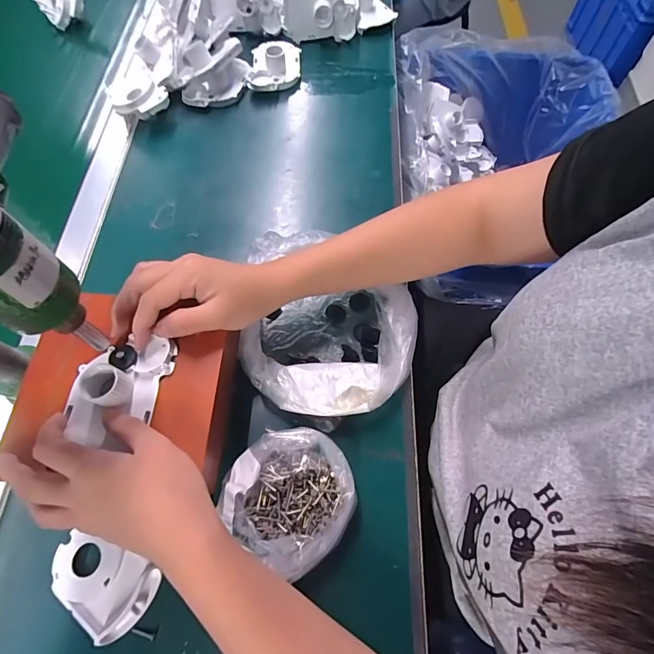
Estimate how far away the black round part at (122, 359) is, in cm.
29.8
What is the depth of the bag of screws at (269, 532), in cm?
31.3
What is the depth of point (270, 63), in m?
0.519
